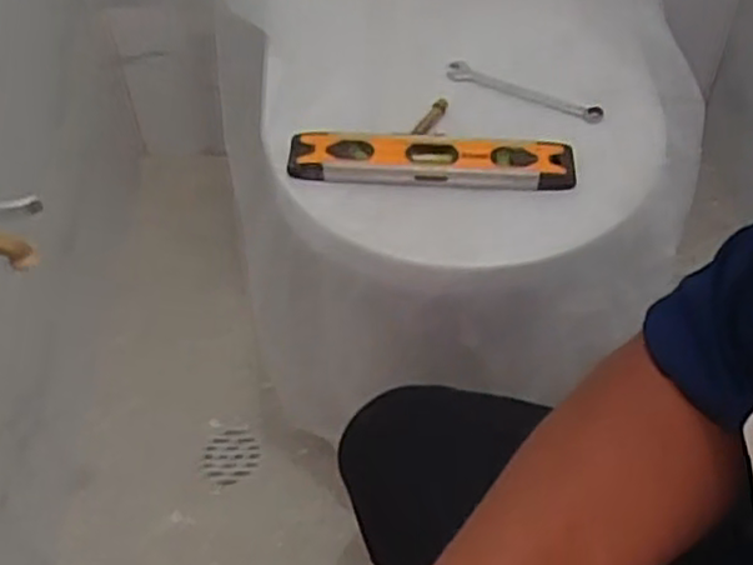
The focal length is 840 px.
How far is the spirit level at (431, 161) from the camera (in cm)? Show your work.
Opposite edges: (288, 155), (574, 166)
Actual size across the line of sight: about 22.4 cm
Size in the image = sqrt((574 - 288)^2 + (166 - 155)^2) = 286 px
Distance from the camera = focal length * actual size / size in the image = 840 * 22.4 / 286 = 65.8 cm
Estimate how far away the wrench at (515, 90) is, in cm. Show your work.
Opposite edges: (447, 68), (604, 116)
Actual size across the line of sight: about 14.0 cm
Size in the image = sqrt((604 - 447)^2 + (116 - 68)^2) = 164 px
Distance from the camera = focal length * actual size / size in the image = 840 * 14.0 / 164 = 71.7 cm
